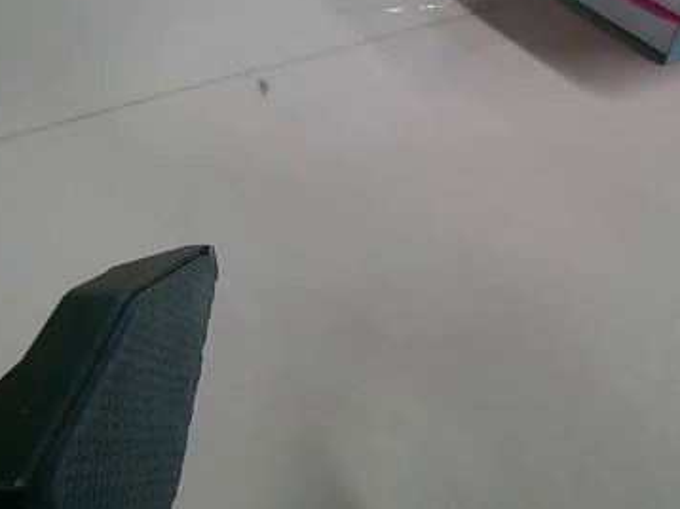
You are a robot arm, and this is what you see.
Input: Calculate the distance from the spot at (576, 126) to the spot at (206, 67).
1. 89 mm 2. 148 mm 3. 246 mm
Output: 2. 148 mm
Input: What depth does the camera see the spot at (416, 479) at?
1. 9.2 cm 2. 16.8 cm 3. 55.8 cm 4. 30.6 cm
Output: 2. 16.8 cm
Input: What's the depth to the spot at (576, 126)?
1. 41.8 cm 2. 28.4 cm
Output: 2. 28.4 cm
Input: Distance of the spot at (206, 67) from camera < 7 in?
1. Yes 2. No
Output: 2. No
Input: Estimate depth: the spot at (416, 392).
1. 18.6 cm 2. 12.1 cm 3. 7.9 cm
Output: 1. 18.6 cm
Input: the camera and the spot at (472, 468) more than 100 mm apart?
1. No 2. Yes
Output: 2. Yes
